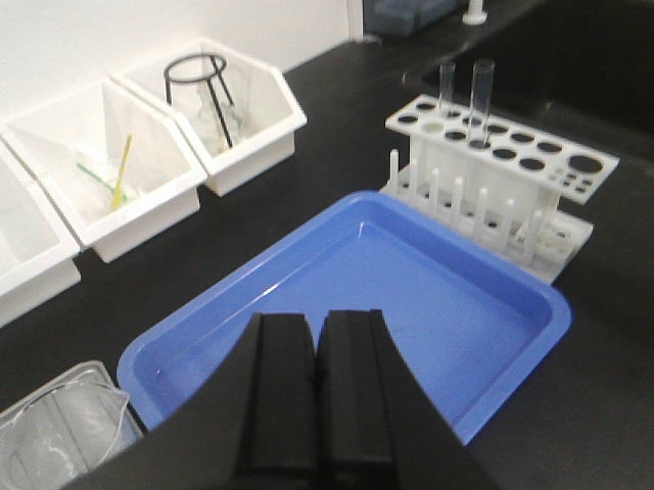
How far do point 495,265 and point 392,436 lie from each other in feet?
1.410

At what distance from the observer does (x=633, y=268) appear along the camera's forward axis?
0.499m

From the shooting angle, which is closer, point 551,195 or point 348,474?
point 348,474

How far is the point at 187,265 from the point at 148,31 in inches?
14.31

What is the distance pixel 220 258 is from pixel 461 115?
0.314m

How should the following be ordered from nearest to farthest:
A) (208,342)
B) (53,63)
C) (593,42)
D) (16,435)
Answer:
(16,435) → (208,342) → (53,63) → (593,42)

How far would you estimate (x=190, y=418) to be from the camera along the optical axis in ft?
0.262

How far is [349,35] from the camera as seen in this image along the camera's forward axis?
97.5cm

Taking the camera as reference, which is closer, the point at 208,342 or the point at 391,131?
the point at 208,342

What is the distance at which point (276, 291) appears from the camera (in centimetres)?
52.1

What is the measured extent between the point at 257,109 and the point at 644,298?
51.9 cm

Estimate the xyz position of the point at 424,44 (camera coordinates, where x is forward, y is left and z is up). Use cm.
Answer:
(92.1, -20.1, 33.0)

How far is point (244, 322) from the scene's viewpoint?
496mm

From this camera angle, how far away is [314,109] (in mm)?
799

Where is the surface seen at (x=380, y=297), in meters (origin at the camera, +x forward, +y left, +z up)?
(0.501, -0.066, -0.073)

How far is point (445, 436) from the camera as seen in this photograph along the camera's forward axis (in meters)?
0.078

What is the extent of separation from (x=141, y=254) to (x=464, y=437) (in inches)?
15.77

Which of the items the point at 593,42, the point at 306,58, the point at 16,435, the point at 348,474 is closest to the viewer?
the point at 348,474

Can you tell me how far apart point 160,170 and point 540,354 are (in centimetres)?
47.9

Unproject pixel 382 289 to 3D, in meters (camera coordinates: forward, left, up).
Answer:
(0.509, -0.069, -0.066)

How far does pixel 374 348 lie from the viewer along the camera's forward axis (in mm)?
101

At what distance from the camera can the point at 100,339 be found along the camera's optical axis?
1.652ft

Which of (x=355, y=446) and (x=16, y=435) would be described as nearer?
(x=355, y=446)
